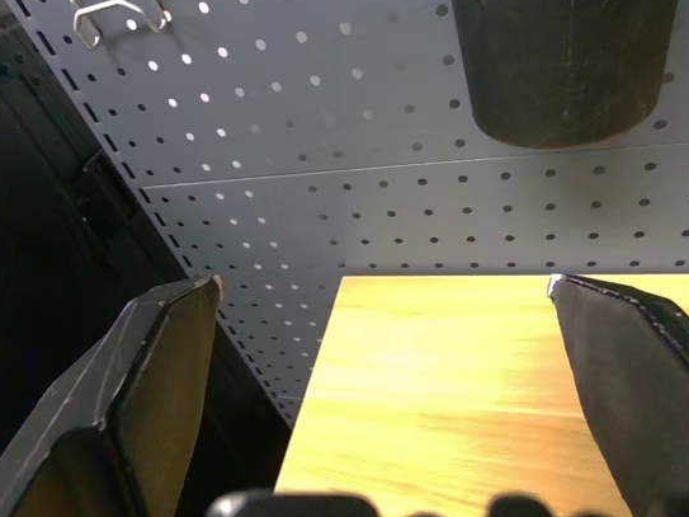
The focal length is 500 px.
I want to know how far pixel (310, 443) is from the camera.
12.3 inches
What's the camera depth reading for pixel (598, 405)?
3.5 inches
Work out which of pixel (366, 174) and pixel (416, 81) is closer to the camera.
pixel (416, 81)
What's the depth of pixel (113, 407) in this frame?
2.5 inches
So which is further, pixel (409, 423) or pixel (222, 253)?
pixel (222, 253)
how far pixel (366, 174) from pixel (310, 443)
6.9 inches
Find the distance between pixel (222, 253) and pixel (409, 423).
9.2 inches
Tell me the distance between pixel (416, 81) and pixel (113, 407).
9.9 inches
